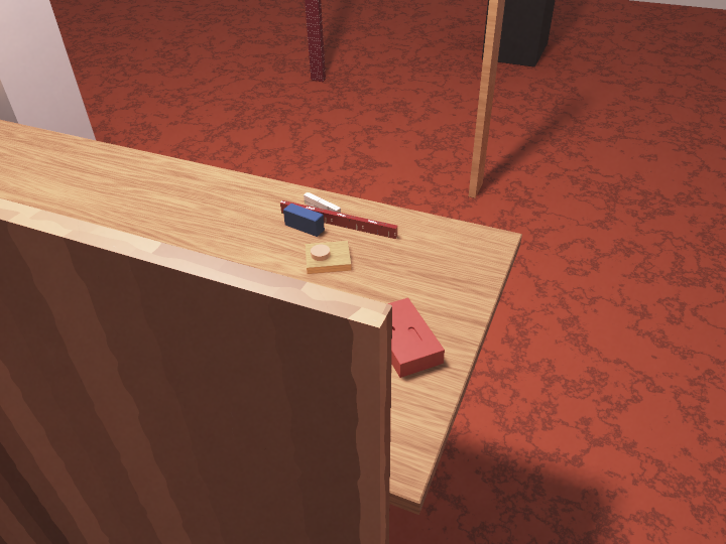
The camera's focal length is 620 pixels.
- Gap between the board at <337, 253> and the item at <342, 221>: 5cm
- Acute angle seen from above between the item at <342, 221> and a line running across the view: 22 degrees
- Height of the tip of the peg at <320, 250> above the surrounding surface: 1cm
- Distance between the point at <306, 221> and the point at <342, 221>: 7cm
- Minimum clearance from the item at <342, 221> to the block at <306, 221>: 1cm
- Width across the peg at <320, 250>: 3cm
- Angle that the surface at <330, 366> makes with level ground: 90 degrees
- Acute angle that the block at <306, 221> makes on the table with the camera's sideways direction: 32 degrees
